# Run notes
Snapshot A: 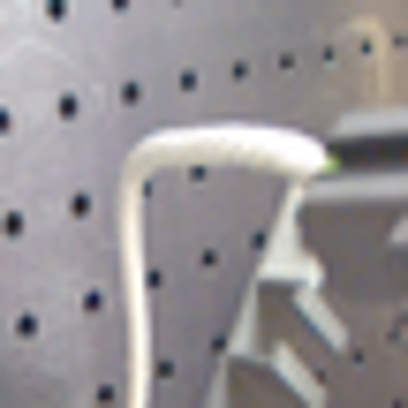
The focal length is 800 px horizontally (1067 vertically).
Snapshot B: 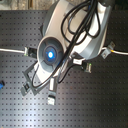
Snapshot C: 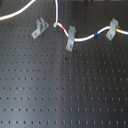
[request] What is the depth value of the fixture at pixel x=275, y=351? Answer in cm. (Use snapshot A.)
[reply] 28.2 cm
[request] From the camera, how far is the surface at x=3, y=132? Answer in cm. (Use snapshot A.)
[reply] 26.2 cm
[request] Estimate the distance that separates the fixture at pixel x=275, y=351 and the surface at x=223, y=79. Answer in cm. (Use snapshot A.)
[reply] 7.9 cm
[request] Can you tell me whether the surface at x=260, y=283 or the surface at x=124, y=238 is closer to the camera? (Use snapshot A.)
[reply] the surface at x=124, y=238
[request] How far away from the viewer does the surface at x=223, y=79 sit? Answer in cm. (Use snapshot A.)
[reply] 30.0 cm
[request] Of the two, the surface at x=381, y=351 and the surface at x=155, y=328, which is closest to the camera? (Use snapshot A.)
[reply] the surface at x=155, y=328
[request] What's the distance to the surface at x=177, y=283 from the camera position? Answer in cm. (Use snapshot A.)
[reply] 28.7 cm
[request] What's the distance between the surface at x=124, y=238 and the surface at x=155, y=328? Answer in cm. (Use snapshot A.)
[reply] 7.4 cm
